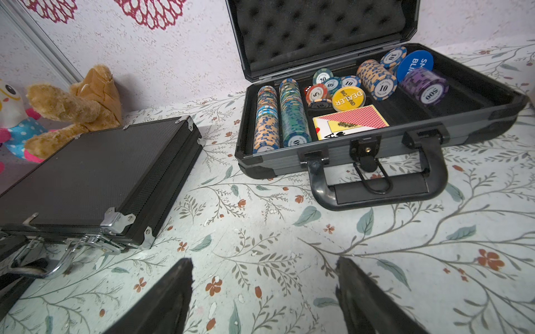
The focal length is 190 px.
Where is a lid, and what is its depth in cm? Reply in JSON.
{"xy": [288, 35], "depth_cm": 36.6}
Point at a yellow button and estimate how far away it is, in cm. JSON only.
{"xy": [350, 96], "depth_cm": 30.6}
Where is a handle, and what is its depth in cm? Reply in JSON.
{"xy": [420, 186], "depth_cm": 19.0}
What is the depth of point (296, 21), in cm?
35.4
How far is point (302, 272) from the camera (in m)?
0.181
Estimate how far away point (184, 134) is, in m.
0.326
